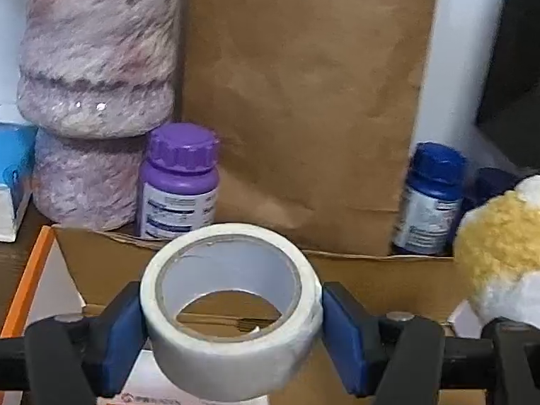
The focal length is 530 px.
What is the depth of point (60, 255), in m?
0.323
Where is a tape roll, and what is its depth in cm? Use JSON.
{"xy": [230, 255], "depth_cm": 16.0}
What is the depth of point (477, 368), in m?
0.093
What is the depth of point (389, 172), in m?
0.444
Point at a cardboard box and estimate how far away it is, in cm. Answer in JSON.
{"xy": [76, 268], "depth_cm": 33.5}
